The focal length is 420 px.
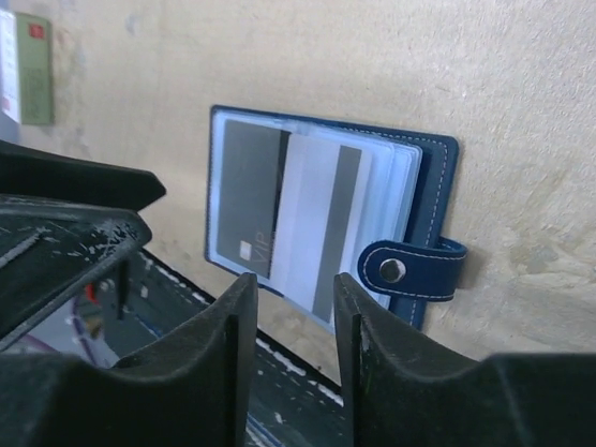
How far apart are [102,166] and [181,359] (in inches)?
5.59

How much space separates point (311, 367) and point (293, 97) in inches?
6.00

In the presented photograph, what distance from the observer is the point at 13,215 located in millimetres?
137

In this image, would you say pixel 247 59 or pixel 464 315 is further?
pixel 247 59

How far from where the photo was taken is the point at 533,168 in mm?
150

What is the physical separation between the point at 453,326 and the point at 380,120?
9.6 centimetres

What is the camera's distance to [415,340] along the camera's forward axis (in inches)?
3.37

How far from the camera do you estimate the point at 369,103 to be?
19.3 cm

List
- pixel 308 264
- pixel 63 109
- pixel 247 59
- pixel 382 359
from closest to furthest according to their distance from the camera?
pixel 382 359 < pixel 308 264 < pixel 247 59 < pixel 63 109

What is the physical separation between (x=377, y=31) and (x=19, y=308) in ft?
0.589

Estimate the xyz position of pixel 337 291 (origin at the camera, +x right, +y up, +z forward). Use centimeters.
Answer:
(1.2, -2.0, 12.4)

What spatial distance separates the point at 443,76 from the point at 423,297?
8.8 cm

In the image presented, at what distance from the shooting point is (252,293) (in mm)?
123

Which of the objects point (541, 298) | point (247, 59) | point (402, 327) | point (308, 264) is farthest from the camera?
point (247, 59)

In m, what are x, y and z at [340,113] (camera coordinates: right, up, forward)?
(0.020, 0.053, 0.205)

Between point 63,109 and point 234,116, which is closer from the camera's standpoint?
point 234,116

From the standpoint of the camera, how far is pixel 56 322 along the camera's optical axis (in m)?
0.539

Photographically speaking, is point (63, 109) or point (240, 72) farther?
point (63, 109)

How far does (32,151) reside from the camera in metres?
0.186

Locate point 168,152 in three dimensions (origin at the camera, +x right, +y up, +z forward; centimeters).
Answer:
(-9.7, 5.3, 31.9)

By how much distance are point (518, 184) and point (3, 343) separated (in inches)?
7.56

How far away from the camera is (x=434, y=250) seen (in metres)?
0.156

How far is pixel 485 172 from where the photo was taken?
0.162m
